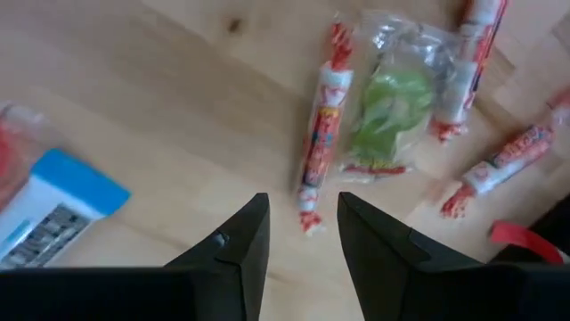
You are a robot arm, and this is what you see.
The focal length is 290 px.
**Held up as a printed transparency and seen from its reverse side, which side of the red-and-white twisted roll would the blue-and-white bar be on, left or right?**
right

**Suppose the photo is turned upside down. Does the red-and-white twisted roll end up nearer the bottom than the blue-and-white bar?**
yes

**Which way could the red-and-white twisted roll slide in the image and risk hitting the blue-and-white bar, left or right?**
left

